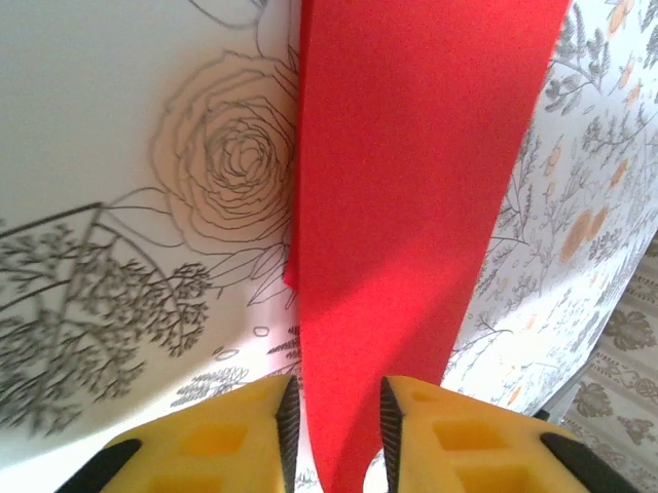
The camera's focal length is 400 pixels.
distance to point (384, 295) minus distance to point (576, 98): -2.0 in
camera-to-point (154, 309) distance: 3.2 in
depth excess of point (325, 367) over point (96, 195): 2.2 in
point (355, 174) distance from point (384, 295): 1.7 in
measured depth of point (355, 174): 3.9 in
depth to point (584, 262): 12.4 in
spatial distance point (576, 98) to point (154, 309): 7.5 in
